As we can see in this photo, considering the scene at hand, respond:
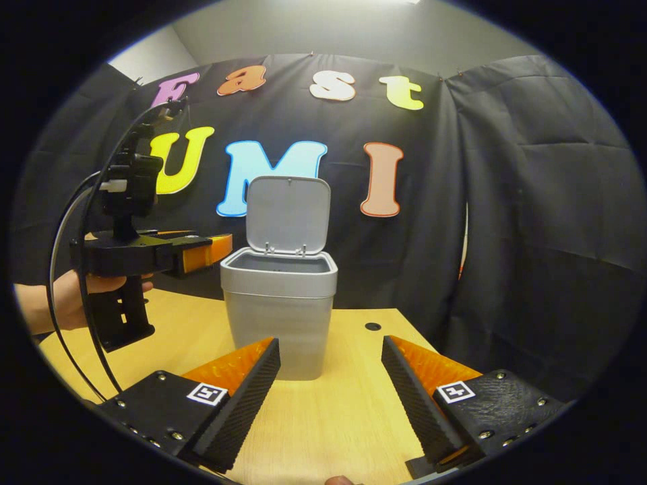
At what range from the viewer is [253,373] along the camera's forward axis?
0.290 ft

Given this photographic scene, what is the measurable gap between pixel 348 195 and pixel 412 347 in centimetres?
63.6

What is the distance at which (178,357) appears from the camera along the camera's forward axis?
342 mm

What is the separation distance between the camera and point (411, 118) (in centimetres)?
69.0

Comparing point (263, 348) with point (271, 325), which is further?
point (271, 325)

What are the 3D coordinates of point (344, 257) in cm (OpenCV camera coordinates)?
(7.2, 6.0, 75.1)

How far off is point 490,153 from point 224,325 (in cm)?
111.8

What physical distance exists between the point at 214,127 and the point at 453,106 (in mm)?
1008

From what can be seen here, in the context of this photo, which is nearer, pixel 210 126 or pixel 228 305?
pixel 228 305

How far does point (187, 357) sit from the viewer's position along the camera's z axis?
355 millimetres

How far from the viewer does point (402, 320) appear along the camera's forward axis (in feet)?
2.263

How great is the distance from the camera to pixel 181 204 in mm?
640

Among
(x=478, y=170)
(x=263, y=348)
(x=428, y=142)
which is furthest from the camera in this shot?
(x=428, y=142)

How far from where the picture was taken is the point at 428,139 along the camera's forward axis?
69.8 centimetres

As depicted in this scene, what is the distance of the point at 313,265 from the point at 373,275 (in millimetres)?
349

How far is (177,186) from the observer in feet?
2.046

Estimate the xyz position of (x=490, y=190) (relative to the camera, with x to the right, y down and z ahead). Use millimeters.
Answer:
(577, -215, 564)

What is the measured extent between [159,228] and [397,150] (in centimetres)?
94.9

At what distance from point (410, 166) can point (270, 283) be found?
0.687 m

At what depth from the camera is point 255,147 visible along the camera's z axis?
2.091ft

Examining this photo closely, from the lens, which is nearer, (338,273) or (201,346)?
(201,346)

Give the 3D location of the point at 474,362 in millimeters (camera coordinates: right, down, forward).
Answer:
(564, 506, 534)

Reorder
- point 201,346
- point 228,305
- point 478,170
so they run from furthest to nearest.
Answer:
point 478,170 → point 201,346 → point 228,305
